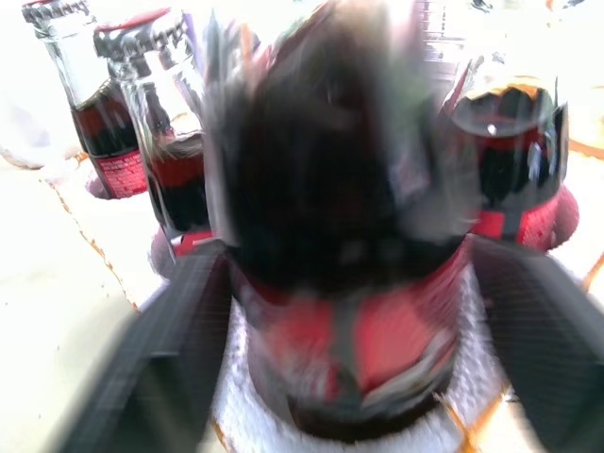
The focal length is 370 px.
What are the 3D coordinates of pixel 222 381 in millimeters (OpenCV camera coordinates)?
(-15, 32, 75)

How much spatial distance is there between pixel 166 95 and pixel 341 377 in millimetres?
103

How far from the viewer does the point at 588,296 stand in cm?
6.4

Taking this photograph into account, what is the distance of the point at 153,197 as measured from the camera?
143mm

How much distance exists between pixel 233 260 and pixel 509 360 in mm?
57

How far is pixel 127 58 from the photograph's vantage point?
11.6 centimetres

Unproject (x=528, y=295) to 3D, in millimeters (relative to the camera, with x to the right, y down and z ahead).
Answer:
(43, 13, 68)

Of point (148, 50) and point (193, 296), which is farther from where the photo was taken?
point (148, 50)

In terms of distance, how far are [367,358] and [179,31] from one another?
0.112m

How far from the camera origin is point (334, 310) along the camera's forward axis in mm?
66

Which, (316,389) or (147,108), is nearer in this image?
(316,389)

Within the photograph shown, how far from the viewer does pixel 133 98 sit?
12.3 centimetres

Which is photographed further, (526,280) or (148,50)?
(148,50)

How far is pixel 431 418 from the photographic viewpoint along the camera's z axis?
0.089 m

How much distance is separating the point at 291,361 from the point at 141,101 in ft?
0.319

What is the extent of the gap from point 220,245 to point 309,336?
2.8cm

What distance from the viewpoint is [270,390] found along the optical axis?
0.297 feet

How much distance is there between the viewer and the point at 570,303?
0.206ft

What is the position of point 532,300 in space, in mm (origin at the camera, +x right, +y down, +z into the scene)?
(43, 14, 67)

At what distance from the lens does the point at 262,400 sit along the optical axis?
9.7 centimetres
